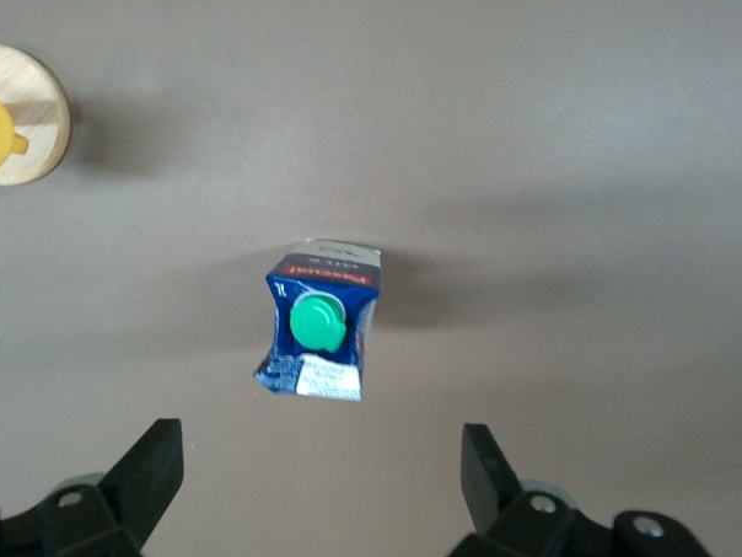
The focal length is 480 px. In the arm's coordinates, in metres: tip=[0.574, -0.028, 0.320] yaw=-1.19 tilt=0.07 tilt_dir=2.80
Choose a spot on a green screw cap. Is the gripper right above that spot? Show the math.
Green screw cap: pixel (317, 319)
Where the gripper would land: (345, 342)
Gap right in the image ~ -0.015 m
Gap up in the image ~ 0.016 m
Image right, in the arm's axes = (cos(yaw), sin(yaw)) = (cos(-1.19), sin(-1.19)) = (0.372, -0.928)
Image up, in the arm's axes = (-sin(yaw), cos(yaw)) = (0.928, 0.372)
Move = gap right * image right + gap up * image up = -0.015 * (0.372, -0.928) + 0.016 * (0.928, 0.372) = (0.009, 0.020) m
Goal = tip + move = (0.574, -0.028) + (0.009, 0.020) = (0.583, -0.008) m
Length of the move = sqrt(0.009**2 + 0.020**2) = 0.022 m
Lined up (within 0.02 m)? 0.022 >= 0.02, so no
